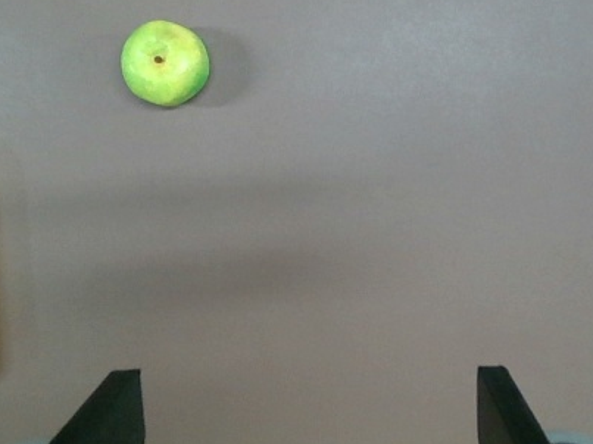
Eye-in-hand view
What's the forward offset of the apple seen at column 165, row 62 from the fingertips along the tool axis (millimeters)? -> 381mm
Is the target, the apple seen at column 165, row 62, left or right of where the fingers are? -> left
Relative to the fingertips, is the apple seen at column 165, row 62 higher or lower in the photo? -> higher
